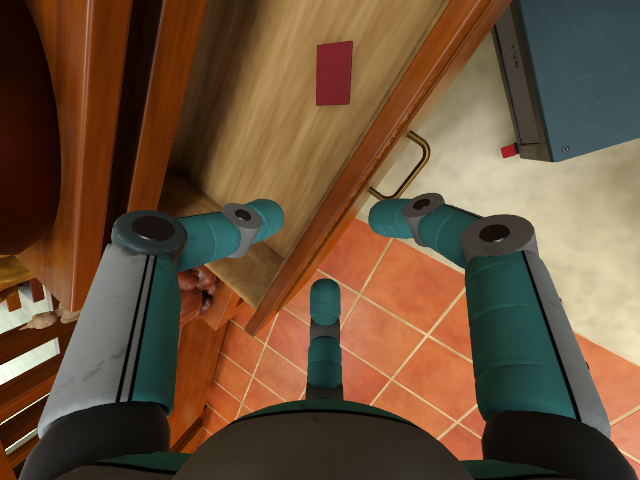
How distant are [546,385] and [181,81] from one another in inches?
11.62

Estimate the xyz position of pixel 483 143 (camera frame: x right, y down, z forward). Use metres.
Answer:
(0.494, -0.291, 0.785)

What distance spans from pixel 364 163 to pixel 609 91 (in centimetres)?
56.5

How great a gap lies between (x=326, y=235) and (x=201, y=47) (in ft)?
1.048

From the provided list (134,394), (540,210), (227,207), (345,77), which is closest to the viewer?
(134,394)

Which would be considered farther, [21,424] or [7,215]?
[21,424]

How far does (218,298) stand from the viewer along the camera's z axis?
32.09 inches

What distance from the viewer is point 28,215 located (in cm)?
20.5

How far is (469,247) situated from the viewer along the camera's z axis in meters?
0.090

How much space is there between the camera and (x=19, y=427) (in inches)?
41.50

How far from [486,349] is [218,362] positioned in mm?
1937

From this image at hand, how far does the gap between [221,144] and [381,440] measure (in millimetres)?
445

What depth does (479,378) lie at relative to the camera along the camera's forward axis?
0.207 feet

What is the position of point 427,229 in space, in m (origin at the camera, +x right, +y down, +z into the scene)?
(0.047, -0.005, 0.114)

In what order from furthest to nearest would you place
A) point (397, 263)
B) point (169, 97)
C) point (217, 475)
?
point (397, 263)
point (169, 97)
point (217, 475)

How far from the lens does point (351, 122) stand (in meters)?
0.319

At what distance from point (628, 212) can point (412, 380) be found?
0.925m

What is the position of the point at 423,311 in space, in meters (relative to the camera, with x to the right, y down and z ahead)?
(0.408, 0.282, 1.023)

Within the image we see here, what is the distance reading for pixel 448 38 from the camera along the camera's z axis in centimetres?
15.6

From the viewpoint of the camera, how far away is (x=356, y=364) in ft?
4.070

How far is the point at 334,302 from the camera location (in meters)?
0.175

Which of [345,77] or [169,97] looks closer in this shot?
[169,97]

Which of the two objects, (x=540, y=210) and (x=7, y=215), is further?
(x=540, y=210)
